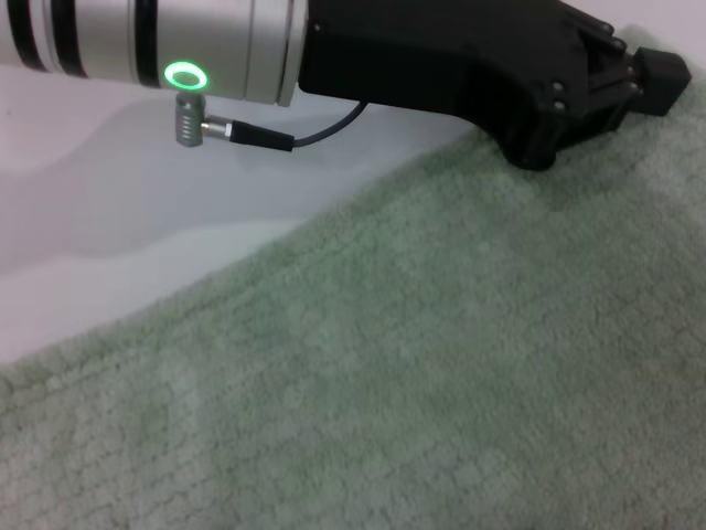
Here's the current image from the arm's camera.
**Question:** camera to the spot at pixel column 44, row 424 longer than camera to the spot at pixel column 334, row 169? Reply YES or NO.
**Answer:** NO.

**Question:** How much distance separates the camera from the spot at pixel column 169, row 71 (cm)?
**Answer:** The photo places the spot at pixel column 169, row 71 at a depth of 22.5 cm.

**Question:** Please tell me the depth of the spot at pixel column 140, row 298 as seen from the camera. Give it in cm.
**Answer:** The distance between the lens and the spot at pixel column 140, row 298 is 27.6 cm.

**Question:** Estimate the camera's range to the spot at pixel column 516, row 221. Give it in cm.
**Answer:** In this image, the depth of the spot at pixel column 516, row 221 is roughly 25.5 cm.

